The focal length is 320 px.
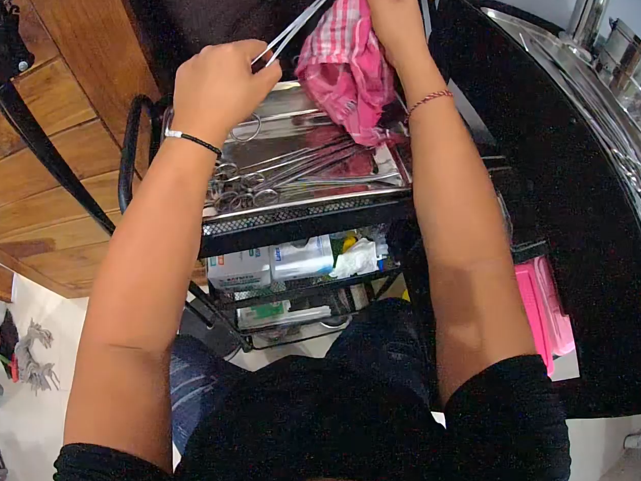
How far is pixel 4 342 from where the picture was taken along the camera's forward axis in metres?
0.814

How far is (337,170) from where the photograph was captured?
42.9cm

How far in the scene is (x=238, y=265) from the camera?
19.36 inches

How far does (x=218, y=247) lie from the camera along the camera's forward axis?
30.8 centimetres

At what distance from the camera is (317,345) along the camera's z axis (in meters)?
1.028

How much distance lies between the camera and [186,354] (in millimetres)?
548
